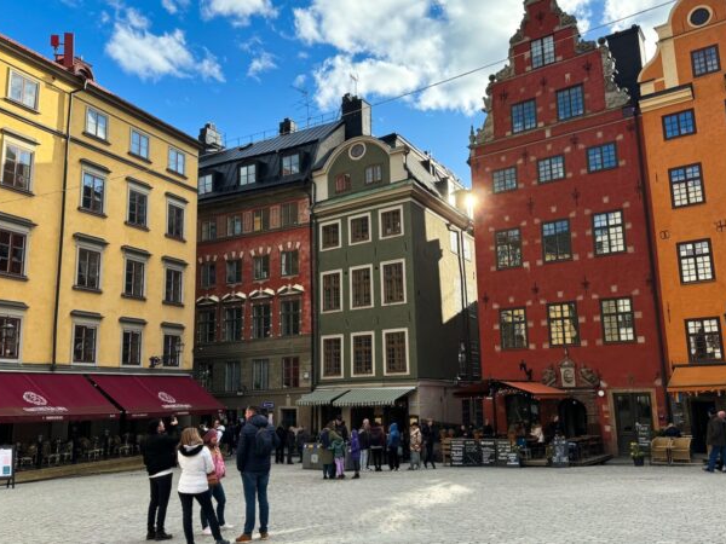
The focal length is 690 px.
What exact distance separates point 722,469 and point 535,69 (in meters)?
18.5

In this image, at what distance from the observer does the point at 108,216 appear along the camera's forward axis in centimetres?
3084

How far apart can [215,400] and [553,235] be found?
57.2 ft

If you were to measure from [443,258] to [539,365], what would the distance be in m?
9.29

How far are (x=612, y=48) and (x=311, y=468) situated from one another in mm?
23318

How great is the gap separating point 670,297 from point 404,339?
11.8m

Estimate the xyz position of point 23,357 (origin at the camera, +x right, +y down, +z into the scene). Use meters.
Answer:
(-12.82, 3.23, 26.55)

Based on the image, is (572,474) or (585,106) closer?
(572,474)

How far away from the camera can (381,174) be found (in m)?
34.7

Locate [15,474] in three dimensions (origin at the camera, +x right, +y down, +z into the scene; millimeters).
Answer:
(-10883, 6344, 21988)

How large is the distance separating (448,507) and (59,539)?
677 cm

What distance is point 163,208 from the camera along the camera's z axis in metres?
33.9

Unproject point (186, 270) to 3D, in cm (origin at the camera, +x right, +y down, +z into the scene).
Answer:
(-878, -9, 3487)

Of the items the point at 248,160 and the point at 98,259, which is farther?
the point at 248,160

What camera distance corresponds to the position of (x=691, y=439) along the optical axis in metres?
21.9

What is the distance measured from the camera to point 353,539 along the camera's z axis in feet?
32.4

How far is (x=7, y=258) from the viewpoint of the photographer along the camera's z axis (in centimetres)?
2648

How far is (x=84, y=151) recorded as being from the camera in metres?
30.1

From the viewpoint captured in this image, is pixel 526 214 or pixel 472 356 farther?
pixel 472 356

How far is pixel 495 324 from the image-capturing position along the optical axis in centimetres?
2985

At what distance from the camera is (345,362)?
33.9 meters

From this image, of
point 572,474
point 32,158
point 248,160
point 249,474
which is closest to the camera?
point 249,474

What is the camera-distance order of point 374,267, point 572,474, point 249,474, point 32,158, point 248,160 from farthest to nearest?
point 248,160
point 374,267
point 32,158
point 572,474
point 249,474
